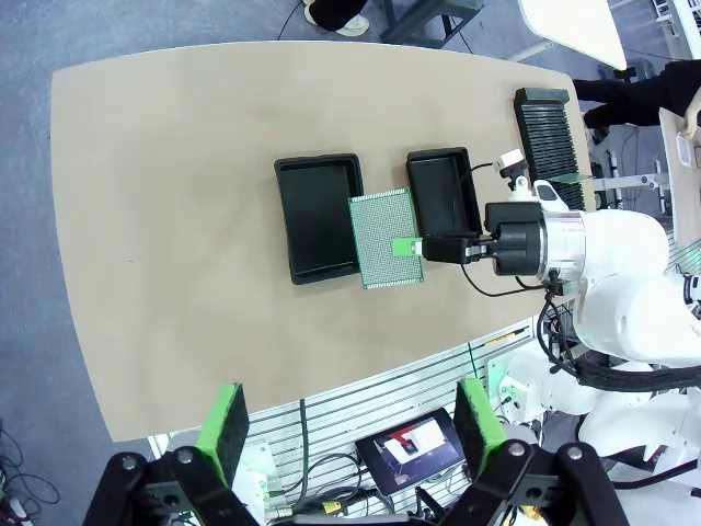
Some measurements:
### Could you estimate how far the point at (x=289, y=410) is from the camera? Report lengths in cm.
~77.3 cm

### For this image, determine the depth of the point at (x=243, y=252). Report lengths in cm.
~58.5 cm

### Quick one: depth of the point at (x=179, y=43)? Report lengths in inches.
~49.3 in

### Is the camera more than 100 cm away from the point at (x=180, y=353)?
no

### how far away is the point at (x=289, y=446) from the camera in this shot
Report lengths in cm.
~77.4 cm

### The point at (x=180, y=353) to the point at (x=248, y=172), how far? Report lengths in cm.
~29.4 cm

